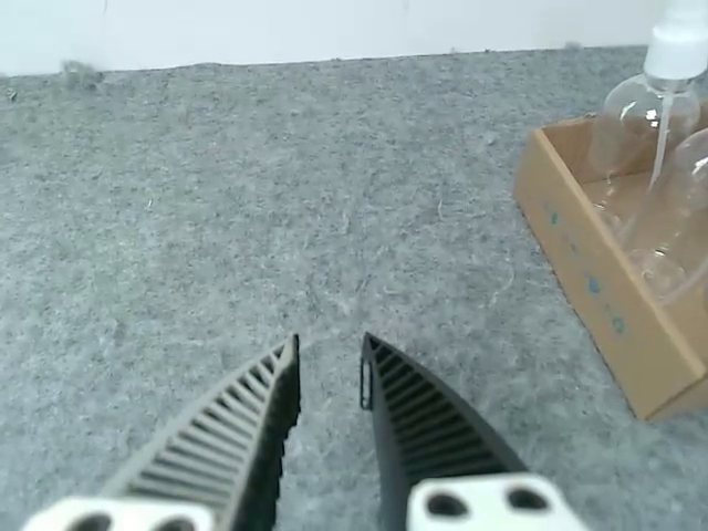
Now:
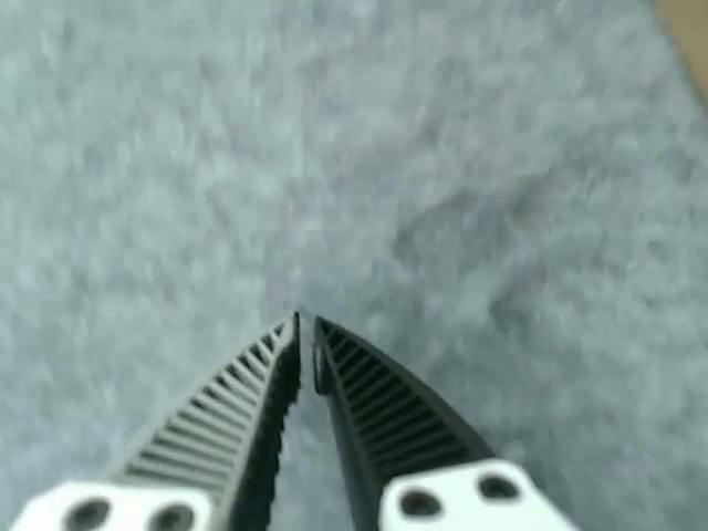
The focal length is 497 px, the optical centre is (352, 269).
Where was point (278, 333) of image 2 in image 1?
on the gripper
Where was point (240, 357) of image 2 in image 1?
on the gripper
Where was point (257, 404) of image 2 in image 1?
on the gripper
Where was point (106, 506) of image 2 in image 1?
on the gripper
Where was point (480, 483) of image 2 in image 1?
on the gripper
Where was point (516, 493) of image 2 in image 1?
on the gripper
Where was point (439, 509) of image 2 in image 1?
on the gripper
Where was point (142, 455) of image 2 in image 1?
on the gripper
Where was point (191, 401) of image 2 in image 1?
on the gripper
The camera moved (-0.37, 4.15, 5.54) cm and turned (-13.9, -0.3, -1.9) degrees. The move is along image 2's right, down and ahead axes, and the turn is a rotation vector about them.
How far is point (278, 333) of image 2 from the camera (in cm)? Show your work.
Match in image 1: it moves with the camera, so can't triangulate
Depth by eye ~ 12.5 cm
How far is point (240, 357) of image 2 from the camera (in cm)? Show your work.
Match in image 1: it moves with the camera, so can't triangulate
Depth by eye ~ 11.4 cm
